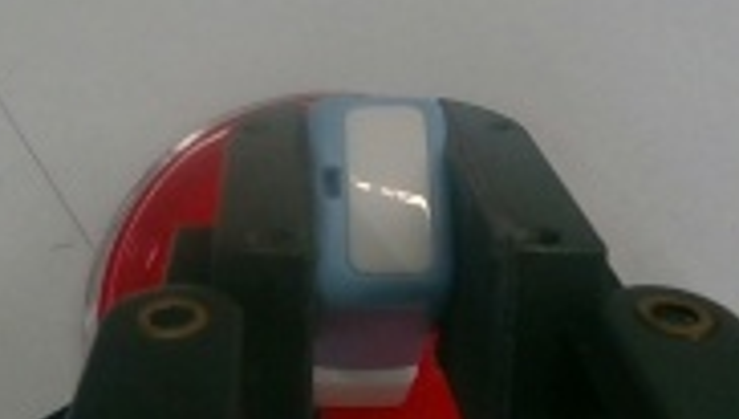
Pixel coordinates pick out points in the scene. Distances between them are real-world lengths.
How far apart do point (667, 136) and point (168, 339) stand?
133 mm

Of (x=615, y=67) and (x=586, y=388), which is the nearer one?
(x=586, y=388)

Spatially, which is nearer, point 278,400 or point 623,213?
point 278,400

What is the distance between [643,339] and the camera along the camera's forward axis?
2.79 inches

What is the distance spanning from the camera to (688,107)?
0.18m

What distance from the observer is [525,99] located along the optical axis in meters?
0.18

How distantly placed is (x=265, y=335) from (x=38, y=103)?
0.11 metres

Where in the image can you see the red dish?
(172,209)

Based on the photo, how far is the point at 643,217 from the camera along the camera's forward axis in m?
0.17

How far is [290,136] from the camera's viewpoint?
0.309 feet

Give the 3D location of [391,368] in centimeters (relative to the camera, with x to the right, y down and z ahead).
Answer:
(0.2, 1.8, 10.3)

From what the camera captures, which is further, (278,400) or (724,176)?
(724,176)

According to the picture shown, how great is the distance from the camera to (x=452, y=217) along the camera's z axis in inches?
3.53

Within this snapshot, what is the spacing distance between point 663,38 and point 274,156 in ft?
0.40

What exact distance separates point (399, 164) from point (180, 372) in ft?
0.12

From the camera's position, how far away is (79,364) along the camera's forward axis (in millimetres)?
146

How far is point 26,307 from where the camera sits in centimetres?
14.8

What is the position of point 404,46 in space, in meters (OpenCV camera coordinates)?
(0.007, -0.033, 0.177)
